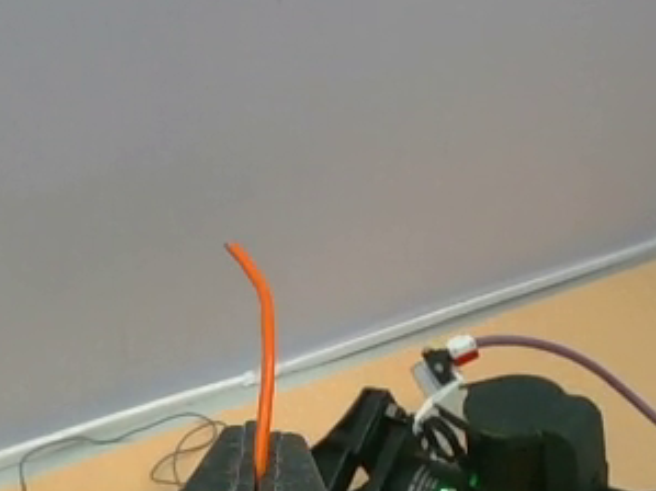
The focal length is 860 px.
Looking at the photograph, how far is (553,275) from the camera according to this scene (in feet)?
2.979

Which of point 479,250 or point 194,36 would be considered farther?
point 479,250

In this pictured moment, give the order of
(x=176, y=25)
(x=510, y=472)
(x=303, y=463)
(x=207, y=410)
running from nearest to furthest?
(x=303, y=463), (x=510, y=472), (x=176, y=25), (x=207, y=410)

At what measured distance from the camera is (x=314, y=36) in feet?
2.056

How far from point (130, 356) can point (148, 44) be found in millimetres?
252

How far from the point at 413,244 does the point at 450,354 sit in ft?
0.693

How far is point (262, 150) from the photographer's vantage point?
0.651 m

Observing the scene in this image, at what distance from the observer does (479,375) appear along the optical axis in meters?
0.764

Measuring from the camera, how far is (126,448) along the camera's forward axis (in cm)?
67.2

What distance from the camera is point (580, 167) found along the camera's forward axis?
2.797 ft

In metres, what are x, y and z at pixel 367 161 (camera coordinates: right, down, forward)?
(0.031, -0.067, 0.711)

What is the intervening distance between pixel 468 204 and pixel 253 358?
0.241 metres

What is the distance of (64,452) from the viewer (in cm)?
67.0

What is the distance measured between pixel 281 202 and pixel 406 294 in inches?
7.51

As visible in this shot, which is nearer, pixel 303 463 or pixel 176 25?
pixel 303 463

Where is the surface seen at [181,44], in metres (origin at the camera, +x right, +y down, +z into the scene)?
(-0.097, -0.130, 0.578)

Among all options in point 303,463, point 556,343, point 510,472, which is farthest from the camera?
point 556,343

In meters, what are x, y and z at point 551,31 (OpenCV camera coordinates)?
(0.184, -0.175, 0.741)

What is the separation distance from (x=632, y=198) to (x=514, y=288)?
16.5 centimetres

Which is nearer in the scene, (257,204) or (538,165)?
(257,204)

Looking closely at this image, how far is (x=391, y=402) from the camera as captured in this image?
1.810 feet

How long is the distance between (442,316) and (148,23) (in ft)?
1.365

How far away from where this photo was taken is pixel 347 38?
0.642 metres
